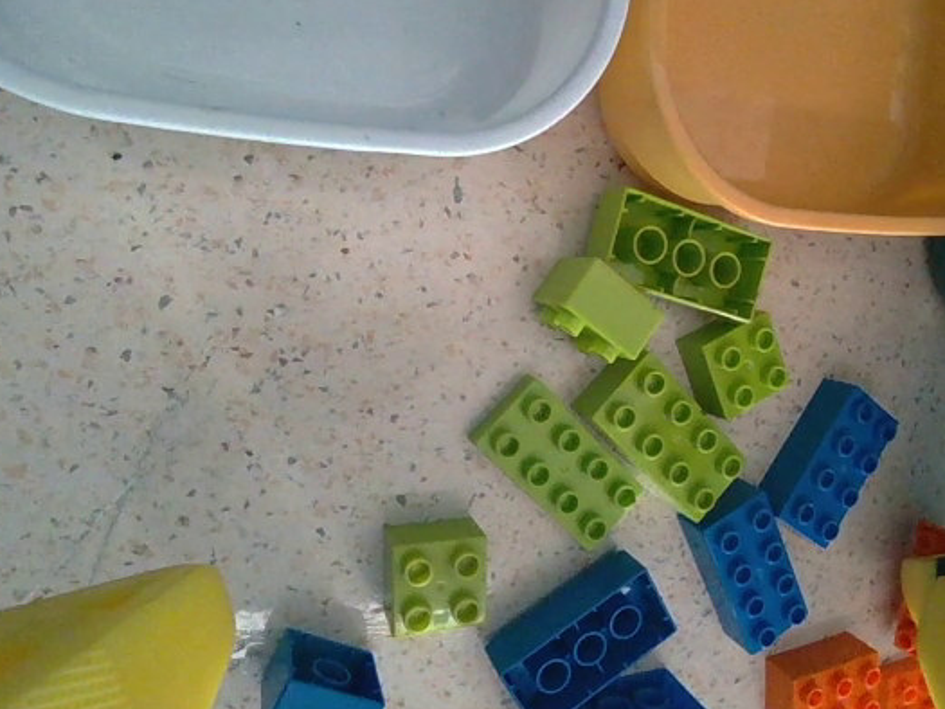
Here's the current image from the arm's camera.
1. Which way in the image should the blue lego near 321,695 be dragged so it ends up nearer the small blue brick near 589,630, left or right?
Right
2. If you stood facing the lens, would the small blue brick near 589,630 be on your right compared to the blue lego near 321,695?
No
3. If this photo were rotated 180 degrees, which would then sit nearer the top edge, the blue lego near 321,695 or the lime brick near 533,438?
The blue lego
